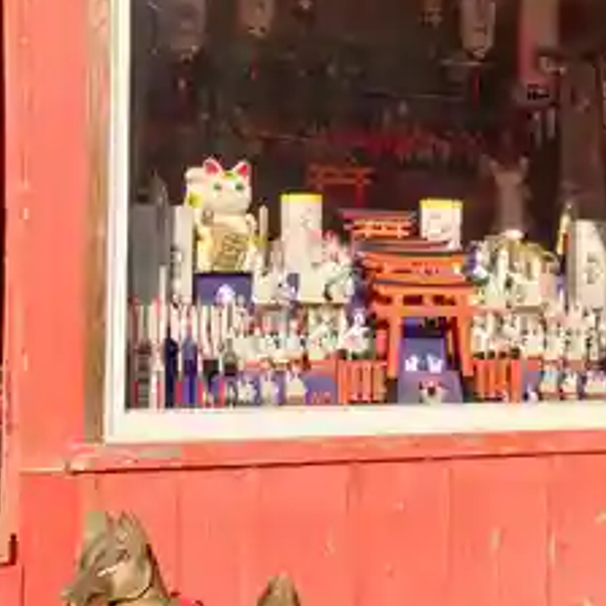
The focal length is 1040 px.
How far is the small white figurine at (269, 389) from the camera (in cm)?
304.7
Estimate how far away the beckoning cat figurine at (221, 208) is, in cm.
315.0
